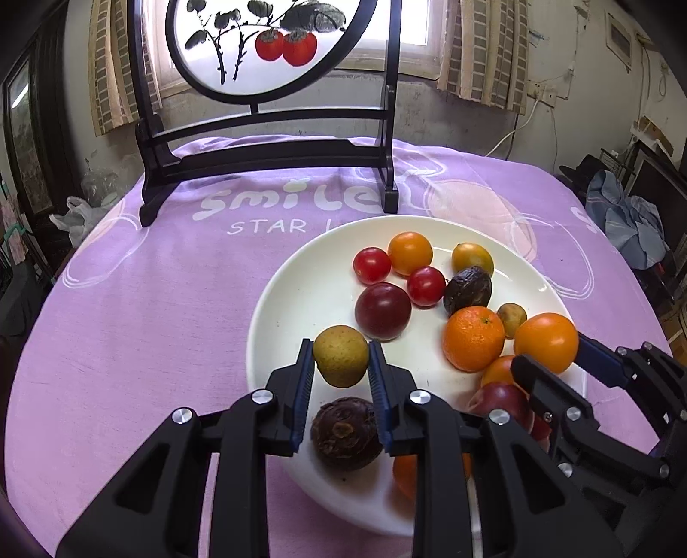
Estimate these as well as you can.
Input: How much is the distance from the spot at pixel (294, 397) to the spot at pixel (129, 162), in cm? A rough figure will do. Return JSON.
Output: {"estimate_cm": 130}
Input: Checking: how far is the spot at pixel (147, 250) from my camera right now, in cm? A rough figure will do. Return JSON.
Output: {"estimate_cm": 25}
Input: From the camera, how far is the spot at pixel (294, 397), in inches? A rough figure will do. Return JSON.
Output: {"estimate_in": 3}
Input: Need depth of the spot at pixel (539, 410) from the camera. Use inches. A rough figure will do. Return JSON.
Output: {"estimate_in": 3}
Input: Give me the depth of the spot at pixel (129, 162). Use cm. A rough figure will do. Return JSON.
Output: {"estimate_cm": 80}
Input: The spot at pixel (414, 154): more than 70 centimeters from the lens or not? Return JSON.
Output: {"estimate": false}
